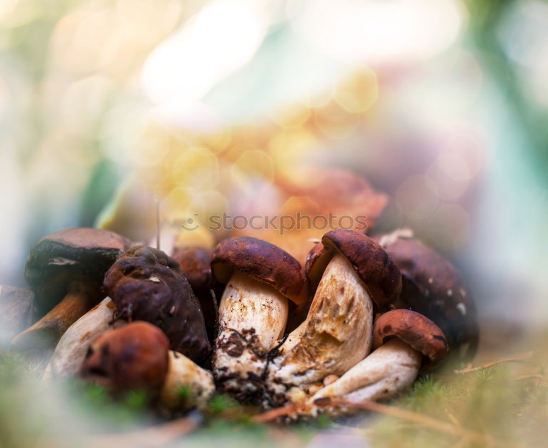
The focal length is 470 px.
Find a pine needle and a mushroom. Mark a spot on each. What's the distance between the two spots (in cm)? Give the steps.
Pine needle: pixel (497, 362), depth: about 26.0 cm
Mushroom: pixel (336, 313), depth: about 24.2 cm
Gap across the image: about 9.6 cm
Depth gap = 26.0 - 24.2 = 1.8 cm
Distance = sqrt(gap across the image^2 + depth gap^2) = sqrt(9.6^2 + 1.8^2) = 9.8 cm
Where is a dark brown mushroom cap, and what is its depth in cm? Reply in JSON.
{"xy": [436, 292], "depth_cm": 28.6}
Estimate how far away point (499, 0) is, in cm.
33.8
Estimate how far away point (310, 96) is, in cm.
36.0
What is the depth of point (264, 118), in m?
0.358
